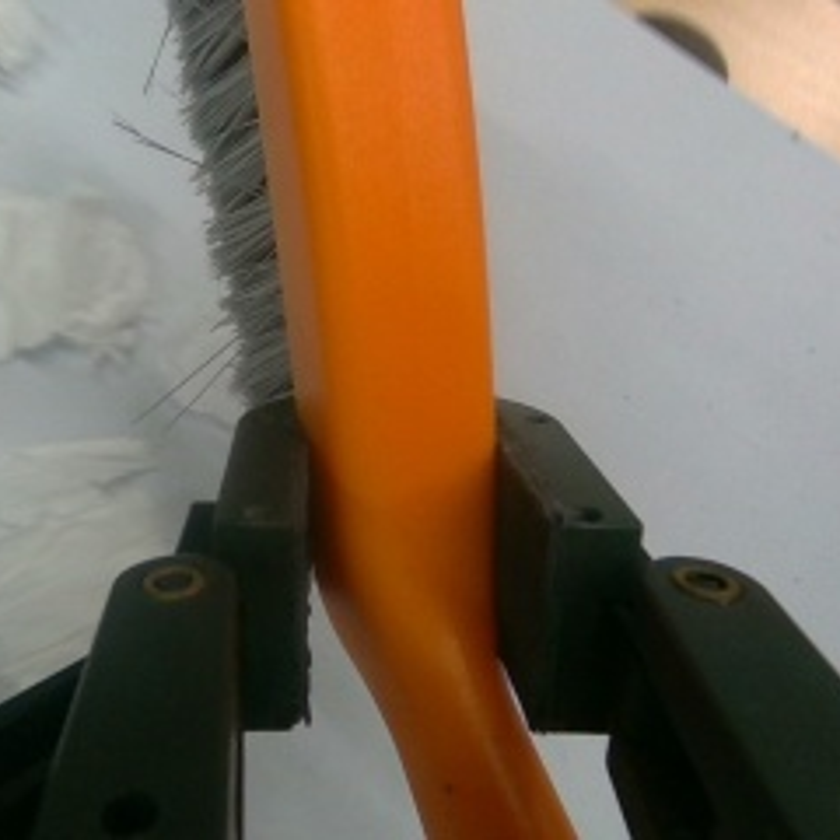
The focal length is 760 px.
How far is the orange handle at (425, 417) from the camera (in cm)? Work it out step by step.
Actual size ≈ 2.2 cm
Edge pixels: (309, 434), (496, 408)
Size in the image = √((496 − 309)² + (434 − 408)²) = 189 px
Distance from the camera = focal length × actual size ÷ size in the image = 760 × 2.2 ÷ 189 = 8.8 cm
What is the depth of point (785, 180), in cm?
25.9
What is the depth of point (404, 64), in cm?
8.0
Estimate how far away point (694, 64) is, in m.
0.271
